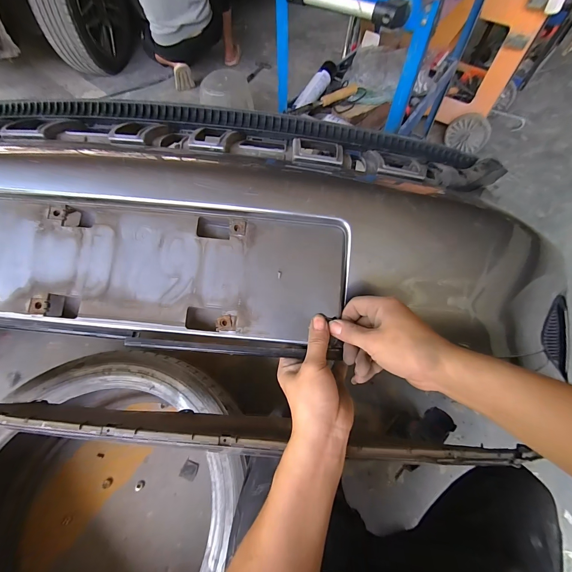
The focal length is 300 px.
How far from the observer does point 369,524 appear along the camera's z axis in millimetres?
737

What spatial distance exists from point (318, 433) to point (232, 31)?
94.64 inches

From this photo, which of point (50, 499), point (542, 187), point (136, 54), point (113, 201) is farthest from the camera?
point (136, 54)

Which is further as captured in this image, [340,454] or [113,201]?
[113,201]

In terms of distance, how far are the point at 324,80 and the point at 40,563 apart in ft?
4.832

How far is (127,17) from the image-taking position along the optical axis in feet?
5.929

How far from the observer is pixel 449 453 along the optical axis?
347 millimetres

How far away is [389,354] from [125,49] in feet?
8.086

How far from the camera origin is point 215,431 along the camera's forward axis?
1.845ft

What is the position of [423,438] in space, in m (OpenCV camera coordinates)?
(0.292, 0.323, 0.626)

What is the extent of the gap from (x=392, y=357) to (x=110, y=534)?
33.95 inches

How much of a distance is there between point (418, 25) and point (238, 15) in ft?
5.944

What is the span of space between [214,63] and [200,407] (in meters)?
1.952

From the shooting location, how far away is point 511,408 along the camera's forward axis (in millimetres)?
234

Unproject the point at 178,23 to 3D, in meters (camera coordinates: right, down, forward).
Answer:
(-0.536, -1.308, 1.472)

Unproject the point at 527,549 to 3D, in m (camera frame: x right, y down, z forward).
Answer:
(0.351, 0.383, 0.429)

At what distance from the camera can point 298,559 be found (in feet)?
0.855

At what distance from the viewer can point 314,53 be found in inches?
76.35

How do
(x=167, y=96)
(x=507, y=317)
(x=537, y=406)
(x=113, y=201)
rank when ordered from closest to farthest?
(x=537, y=406)
(x=113, y=201)
(x=507, y=317)
(x=167, y=96)

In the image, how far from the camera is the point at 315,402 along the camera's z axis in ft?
0.951

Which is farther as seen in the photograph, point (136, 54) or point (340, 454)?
point (136, 54)

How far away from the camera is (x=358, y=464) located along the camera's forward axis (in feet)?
2.619

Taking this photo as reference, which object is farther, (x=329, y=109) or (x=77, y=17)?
(x=77, y=17)
